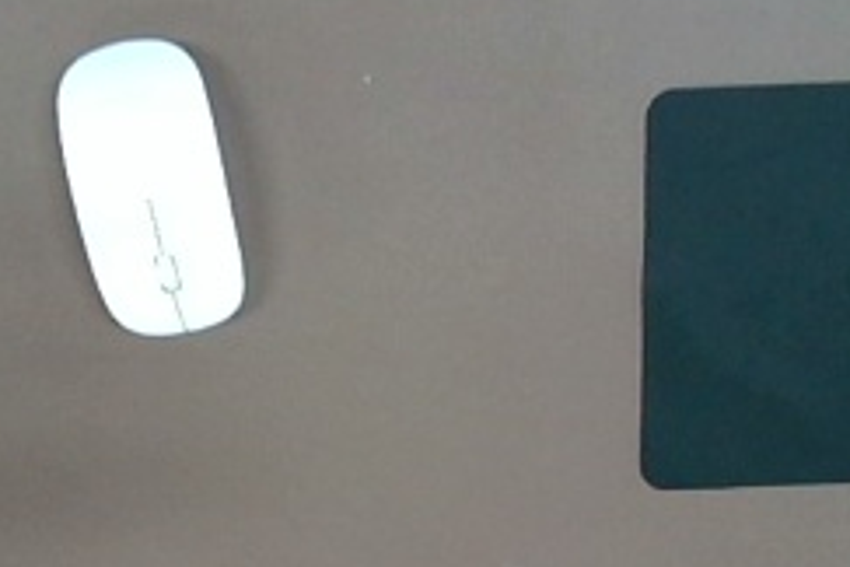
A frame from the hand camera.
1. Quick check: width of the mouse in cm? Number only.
5.9
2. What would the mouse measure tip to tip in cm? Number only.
11.4
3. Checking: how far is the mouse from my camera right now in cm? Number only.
51.2
